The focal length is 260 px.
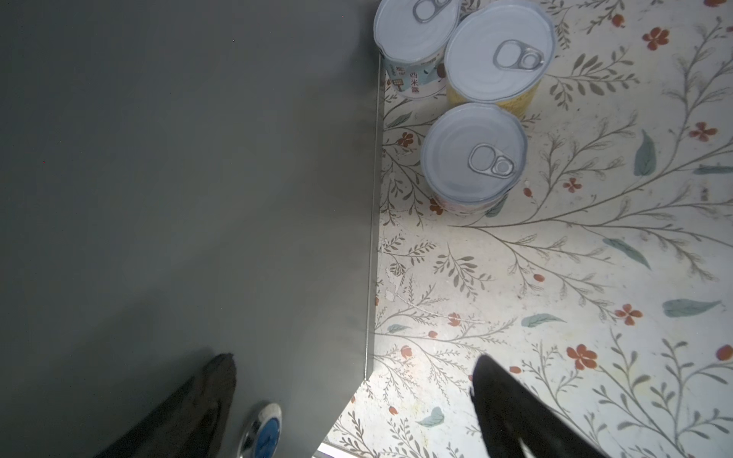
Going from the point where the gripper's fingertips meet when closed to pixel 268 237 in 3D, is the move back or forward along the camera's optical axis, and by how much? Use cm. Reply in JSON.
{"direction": "forward", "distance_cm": 2.7}

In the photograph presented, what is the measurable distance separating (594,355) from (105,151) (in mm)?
316

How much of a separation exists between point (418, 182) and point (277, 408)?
217 millimetres

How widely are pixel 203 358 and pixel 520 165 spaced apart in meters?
0.215

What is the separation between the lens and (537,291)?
0.224 meters

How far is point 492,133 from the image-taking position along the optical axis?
193 millimetres

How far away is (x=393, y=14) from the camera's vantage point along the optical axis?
228 mm

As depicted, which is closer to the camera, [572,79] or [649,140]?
[649,140]

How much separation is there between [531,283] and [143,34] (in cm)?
28.4

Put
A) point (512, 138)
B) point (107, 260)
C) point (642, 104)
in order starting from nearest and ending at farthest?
1. point (107, 260)
2. point (512, 138)
3. point (642, 104)

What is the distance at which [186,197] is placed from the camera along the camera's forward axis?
84 mm

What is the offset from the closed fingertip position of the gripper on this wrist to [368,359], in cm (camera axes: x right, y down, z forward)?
(1.6, 7.6, 16.0)

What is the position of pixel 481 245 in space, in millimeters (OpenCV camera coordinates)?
(122, 20, 243)

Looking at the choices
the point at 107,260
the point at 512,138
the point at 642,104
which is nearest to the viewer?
the point at 107,260

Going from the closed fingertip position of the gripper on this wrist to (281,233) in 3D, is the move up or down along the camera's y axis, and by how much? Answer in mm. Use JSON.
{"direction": "up", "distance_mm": 46}

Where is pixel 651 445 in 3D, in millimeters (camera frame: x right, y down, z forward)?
(221, 154, 191)

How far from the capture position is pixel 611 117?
0.705 feet

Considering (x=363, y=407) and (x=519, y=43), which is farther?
(x=363, y=407)

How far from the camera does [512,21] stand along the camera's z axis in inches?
7.58

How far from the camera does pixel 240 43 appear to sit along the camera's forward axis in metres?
0.104

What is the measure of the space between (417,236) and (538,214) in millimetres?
108

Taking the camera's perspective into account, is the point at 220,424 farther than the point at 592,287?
No

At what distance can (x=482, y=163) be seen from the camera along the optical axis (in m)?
0.194

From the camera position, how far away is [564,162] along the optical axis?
0.737 ft

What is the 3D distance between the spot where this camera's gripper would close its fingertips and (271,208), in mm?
74

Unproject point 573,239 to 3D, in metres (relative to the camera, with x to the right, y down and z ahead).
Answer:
(0.187, 0.013, 0.218)

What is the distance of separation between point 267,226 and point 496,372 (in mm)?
104
